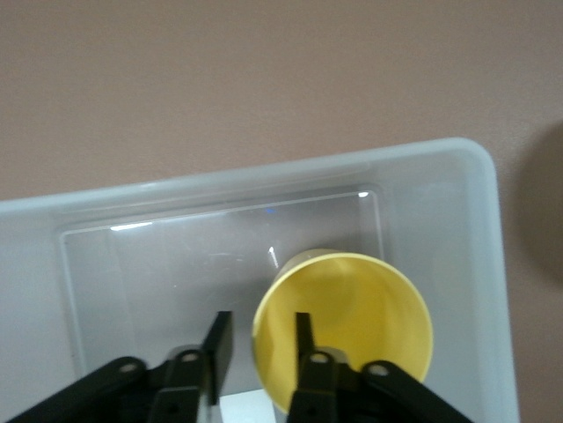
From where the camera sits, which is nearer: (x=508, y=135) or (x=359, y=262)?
(x=359, y=262)

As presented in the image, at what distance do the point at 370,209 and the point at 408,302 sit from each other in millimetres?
86

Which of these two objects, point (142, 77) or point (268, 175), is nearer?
point (268, 175)

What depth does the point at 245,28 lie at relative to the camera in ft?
0.732

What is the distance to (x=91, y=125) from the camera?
223 mm

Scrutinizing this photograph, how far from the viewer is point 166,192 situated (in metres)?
0.135

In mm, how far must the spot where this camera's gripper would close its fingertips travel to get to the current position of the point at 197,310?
80

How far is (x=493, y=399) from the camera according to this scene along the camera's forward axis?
0.136 m

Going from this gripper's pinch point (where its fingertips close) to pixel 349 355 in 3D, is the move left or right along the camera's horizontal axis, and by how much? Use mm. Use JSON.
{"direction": "right", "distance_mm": 47}

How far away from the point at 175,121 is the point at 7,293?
157 mm

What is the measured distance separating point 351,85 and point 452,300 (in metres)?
0.147

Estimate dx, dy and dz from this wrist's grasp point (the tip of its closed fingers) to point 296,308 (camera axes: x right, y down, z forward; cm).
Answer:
(1.8, -0.1, 6.0)

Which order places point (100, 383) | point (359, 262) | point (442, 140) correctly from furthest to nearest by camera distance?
point (359, 262), point (442, 140), point (100, 383)

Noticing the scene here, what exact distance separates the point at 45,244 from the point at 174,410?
0.188m

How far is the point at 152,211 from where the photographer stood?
0.221 m

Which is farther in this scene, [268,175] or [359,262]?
[359,262]

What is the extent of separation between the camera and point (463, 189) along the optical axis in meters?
0.136

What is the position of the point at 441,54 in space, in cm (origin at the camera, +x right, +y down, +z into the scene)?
(10.5, -10.7, 22.6)

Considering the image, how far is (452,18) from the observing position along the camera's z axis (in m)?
0.225

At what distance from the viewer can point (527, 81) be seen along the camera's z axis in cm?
22.8

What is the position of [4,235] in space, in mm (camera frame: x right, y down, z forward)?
(-175, 13, 212)

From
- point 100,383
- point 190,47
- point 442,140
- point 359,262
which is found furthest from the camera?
point 190,47

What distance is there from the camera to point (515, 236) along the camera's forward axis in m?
0.231

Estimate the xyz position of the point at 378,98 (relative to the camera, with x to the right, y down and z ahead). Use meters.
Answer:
(0.063, -0.078, 0.226)

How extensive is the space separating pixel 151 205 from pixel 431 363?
19.3 cm

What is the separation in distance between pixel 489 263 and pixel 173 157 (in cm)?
18.8

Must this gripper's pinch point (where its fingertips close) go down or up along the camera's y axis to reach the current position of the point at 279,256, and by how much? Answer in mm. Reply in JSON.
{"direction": "up", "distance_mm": 35}
